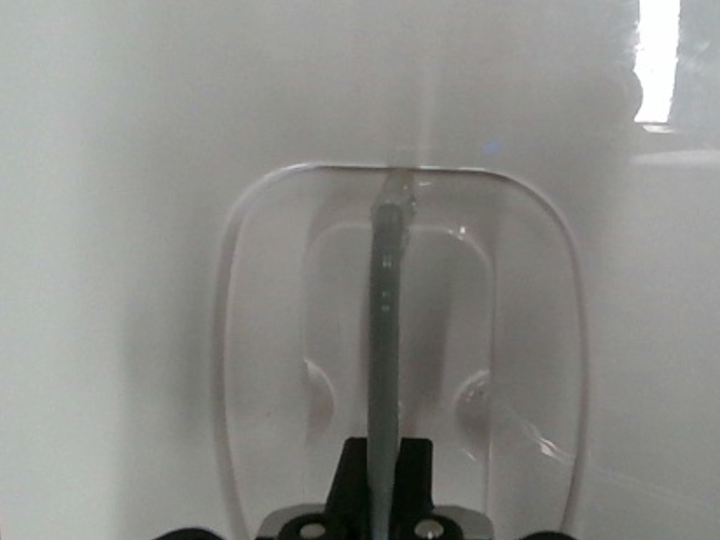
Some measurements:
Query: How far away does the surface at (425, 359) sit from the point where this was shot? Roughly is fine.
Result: 0.18 metres
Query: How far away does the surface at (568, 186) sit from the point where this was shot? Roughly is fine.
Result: 0.16 metres
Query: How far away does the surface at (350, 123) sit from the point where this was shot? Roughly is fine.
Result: 0.17 metres
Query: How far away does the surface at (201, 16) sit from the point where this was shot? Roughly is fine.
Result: 0.17 metres
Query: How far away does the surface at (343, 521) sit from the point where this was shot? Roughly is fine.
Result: 0.13 metres
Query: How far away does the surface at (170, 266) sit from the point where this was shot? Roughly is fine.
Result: 0.18 metres
